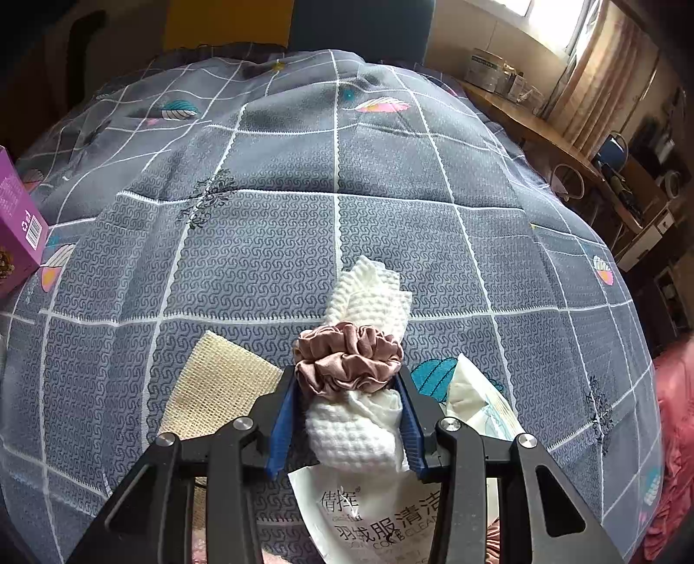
Q: What distance separates the surface at x=447, y=316 from the camera?
A: 6.3 inches.
Q: What distance separates the surface at x=198, y=332 from the camera?
A: 5.0 inches.
Q: What distance separates the surface at x=403, y=329 from the camera?
A: 5.3 inches.
Q: What distance separates the surface at x=406, y=168 from the camera?
A: 8.7 inches.
Q: What distance separates the surface at x=233, y=249 from the camera?
A: 6.1 inches.
Q: What distance separates the surface at x=494, y=182 from the camera?
A: 9.0 inches.
